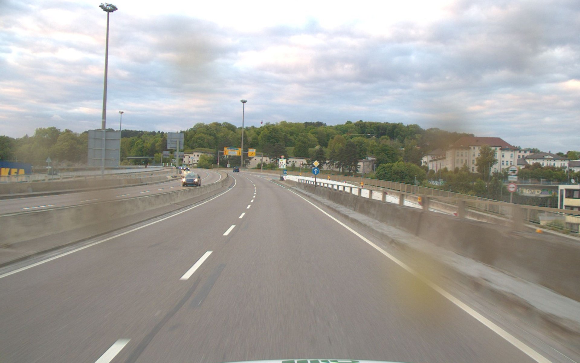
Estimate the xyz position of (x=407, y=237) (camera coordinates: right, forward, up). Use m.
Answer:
(2.68, 11.62, -1.33)

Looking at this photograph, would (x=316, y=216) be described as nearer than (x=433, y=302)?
No

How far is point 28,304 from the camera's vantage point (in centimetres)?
588

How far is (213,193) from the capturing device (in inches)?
1565

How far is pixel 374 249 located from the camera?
428 inches

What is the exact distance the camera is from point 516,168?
104 ft

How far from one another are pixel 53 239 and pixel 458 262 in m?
8.61

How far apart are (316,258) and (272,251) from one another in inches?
53.5

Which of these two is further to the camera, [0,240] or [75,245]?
[75,245]

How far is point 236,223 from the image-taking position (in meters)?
16.7

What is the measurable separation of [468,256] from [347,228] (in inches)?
273

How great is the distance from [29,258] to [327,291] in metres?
5.99

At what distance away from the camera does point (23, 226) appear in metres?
10.4

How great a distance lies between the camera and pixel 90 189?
3820 centimetres

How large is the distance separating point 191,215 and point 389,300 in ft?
48.7

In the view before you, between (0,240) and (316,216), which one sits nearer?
(0,240)

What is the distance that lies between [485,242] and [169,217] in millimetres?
13274

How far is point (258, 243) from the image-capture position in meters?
11.6

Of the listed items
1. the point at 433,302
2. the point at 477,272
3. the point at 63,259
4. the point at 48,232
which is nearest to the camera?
the point at 433,302

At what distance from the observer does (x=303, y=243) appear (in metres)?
11.7

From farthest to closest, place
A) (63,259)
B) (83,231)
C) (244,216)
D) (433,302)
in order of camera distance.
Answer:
(244,216)
(83,231)
(63,259)
(433,302)

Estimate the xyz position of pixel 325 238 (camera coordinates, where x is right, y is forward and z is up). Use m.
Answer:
(0.80, 12.79, -1.50)

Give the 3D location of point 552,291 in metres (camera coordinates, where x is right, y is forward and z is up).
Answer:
(3.15, 5.95, -1.31)
